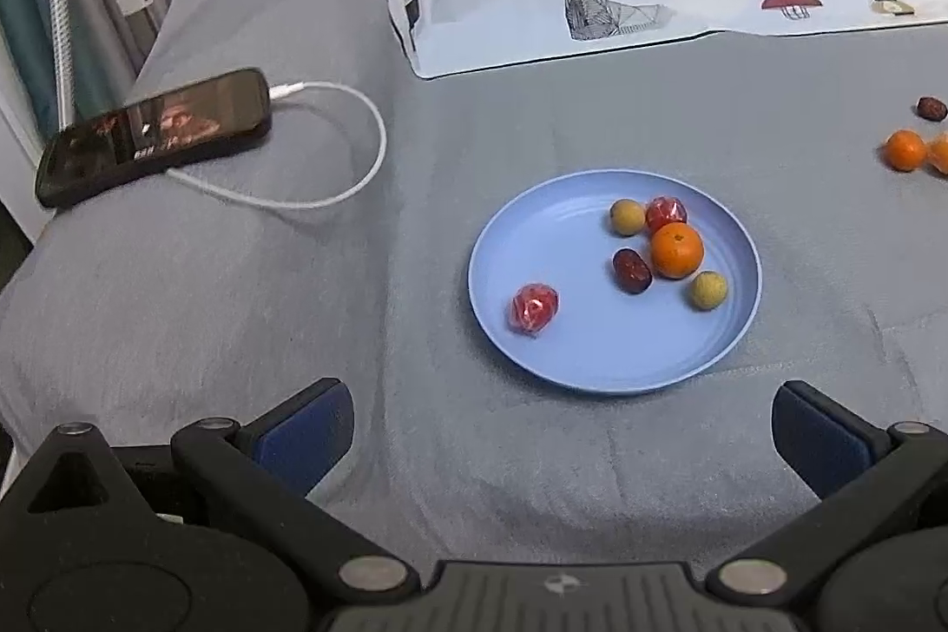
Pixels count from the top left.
| the orange at pixel (674, 247) width (real) | 4 cm |
| camera range to the orange at pixel (674, 247) | 44 cm |
